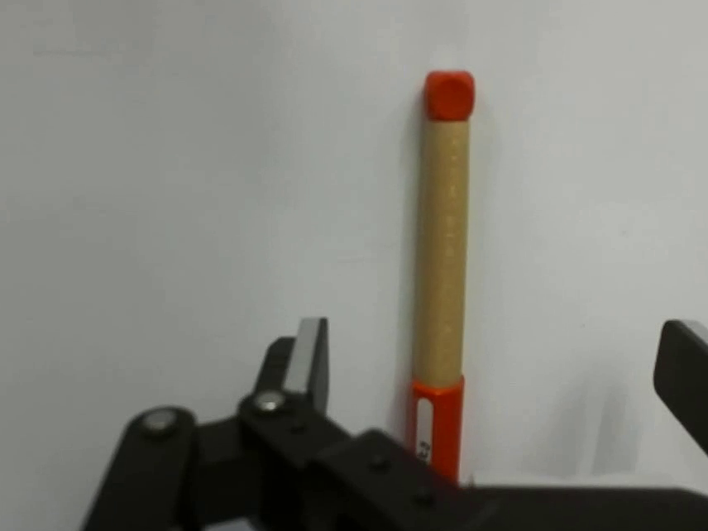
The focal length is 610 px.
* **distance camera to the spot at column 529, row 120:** 15.7 cm
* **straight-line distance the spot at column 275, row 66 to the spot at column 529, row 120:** 6.7 cm
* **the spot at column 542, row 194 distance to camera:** 16.4 cm
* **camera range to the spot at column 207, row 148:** 16.2 cm
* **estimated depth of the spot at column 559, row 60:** 15.2 cm
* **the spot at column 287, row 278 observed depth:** 17.4 cm
